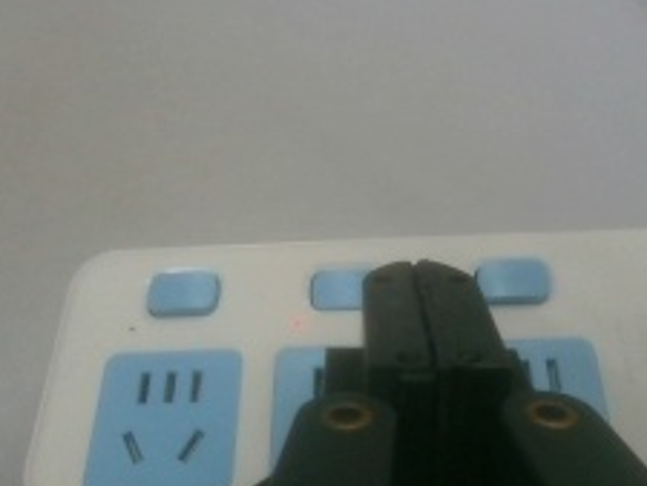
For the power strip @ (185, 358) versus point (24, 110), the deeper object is point (24, 110).
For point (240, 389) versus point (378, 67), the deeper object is point (378, 67).
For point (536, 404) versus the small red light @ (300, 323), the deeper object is the small red light @ (300, 323).
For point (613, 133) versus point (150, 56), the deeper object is point (150, 56).
